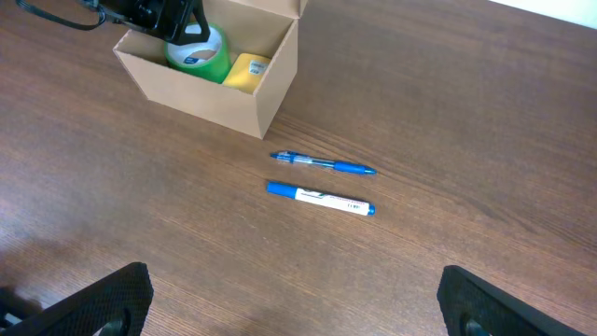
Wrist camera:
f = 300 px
Q: With the camera turning leftward, would whatever is at the centre of the current view leave the shot earlier or later than the green-rimmed tape roll at (183, 55)?
A: Earlier.
Q: If the gripper swept sideways toward the green-rimmed tape roll at (183, 55), which of its sides, right or left, would the gripper reach last, as seen from the camera?
A: Left.
